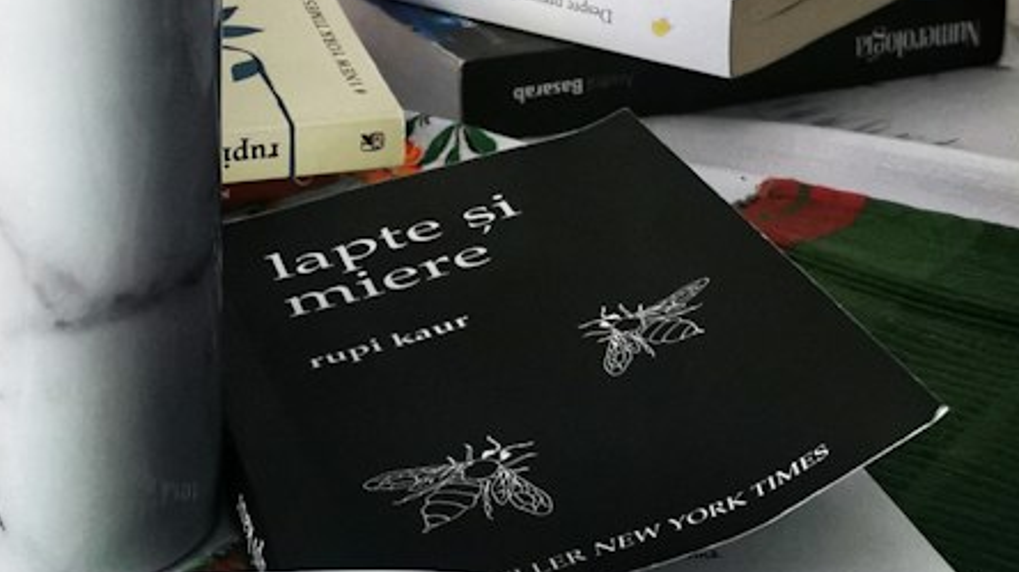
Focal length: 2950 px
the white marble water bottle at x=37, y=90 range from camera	0.63 m.
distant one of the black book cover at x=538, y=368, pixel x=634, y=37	Pixel x=634, y=37.
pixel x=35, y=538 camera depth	0.66 m.
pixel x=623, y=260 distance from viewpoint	0.75 m.
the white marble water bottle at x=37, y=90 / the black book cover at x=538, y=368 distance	0.15 m.
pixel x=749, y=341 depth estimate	0.71 m.
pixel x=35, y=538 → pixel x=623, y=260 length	0.17 m.
